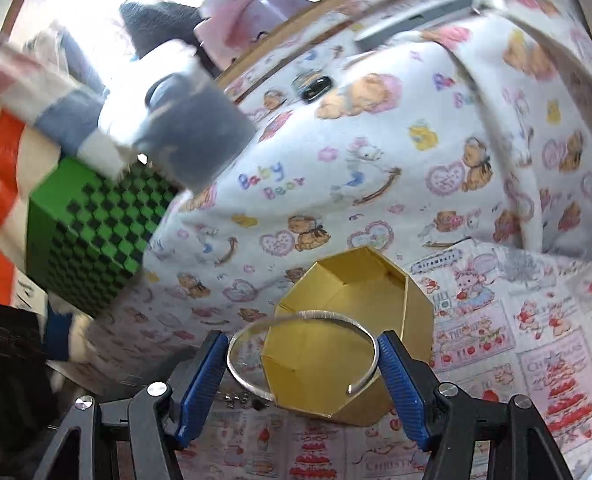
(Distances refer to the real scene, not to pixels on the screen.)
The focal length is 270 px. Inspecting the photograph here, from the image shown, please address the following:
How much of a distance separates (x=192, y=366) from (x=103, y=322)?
1.241ft

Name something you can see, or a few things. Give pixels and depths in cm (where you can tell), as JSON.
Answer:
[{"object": "grey-and-white tub", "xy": [187, 124], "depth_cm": 16.7}, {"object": "yellow octagonal box", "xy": [366, 301], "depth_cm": 20.9}, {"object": "silver open bangle", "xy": [303, 320]}, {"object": "green checkered box", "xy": [89, 240], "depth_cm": 19.1}]

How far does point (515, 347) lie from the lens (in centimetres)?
11.5

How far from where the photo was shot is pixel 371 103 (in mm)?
129

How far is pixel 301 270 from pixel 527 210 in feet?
0.609

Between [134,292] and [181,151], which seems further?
[134,292]

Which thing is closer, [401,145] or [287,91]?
[401,145]

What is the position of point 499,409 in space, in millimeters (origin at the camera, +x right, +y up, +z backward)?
(65, -52, -55)

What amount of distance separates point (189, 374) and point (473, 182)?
19.2 centimetres

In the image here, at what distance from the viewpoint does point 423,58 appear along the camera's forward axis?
0.358 feet

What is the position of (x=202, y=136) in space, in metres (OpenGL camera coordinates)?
(-0.066, 0.074, -0.175)

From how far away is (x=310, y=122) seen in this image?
0.143 metres

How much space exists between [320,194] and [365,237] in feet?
0.180

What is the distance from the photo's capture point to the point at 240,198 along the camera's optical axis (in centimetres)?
17.7

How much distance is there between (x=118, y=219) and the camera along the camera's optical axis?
0.225m

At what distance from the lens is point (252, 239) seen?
0.692 feet

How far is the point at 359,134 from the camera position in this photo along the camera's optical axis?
14.0cm

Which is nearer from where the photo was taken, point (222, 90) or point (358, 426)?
point (358, 426)
